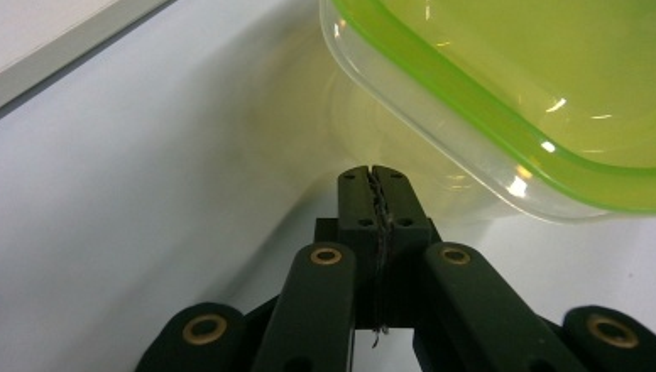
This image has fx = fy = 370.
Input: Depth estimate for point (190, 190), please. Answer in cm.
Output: Estimated at 10.7 cm.
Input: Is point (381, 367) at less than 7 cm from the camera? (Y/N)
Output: N
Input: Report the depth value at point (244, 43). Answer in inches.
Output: I'd estimate 5.1 in.
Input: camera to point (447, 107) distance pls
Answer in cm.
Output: It's roughly 8.7 cm from the lens.
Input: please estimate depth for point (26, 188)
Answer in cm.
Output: Somewhere near 9.9 cm.
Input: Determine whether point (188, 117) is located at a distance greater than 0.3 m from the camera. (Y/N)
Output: N
